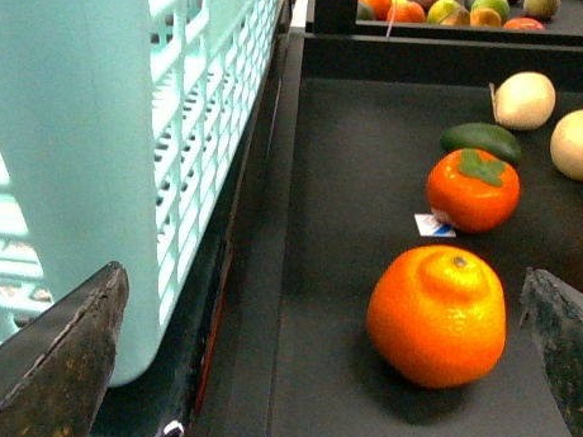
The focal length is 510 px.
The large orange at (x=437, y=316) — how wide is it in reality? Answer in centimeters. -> 8.6 cm wide.
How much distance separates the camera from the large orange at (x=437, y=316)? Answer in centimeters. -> 30.2 cm or so.
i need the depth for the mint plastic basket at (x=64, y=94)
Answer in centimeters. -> Approximately 11.4 cm.
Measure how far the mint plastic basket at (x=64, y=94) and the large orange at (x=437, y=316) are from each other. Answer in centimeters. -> roughly 25.9 cm
